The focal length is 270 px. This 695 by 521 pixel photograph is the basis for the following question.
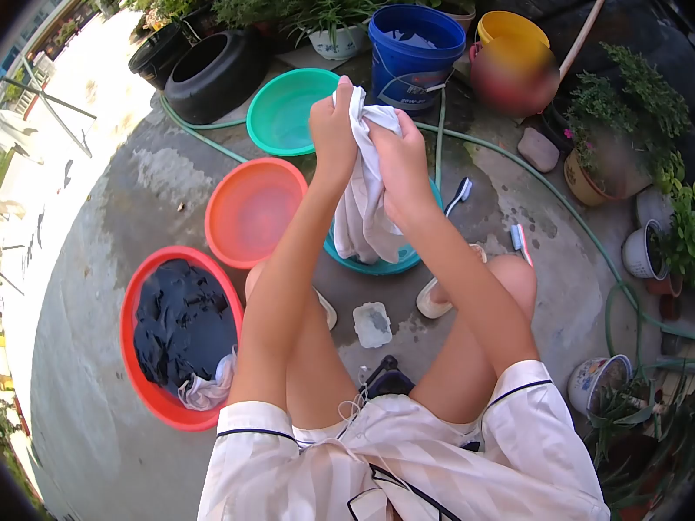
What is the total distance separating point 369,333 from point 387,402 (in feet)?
1.011

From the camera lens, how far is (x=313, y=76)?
81.3 centimetres

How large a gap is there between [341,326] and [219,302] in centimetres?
36.4

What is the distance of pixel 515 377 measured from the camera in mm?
228

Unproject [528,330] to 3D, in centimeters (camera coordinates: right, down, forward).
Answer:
(20.2, 7.9, 24.3)

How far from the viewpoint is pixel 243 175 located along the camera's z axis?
78.4 centimetres

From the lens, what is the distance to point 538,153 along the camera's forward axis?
2.534ft

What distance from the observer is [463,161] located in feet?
2.847

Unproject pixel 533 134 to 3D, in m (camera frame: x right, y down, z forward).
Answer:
(0.751, -0.513, 0.799)

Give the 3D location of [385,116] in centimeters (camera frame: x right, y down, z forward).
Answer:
(3.4, -13.5, 22.2)

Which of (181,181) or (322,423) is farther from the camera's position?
(181,181)

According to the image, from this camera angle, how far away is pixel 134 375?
67.4cm

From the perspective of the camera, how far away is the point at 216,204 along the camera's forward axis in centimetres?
78.8

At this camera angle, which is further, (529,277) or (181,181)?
(181,181)

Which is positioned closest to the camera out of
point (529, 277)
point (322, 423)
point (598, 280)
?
point (529, 277)

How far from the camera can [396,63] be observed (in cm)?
64.9

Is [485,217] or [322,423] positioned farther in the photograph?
[485,217]

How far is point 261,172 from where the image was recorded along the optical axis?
776 millimetres

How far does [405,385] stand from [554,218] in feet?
2.638

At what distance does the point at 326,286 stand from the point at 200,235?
54.5 centimetres

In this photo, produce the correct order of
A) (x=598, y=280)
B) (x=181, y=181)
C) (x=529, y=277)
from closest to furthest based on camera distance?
(x=529, y=277) → (x=598, y=280) → (x=181, y=181)

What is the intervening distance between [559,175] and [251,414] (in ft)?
3.920

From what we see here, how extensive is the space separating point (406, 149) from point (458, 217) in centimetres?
68.3
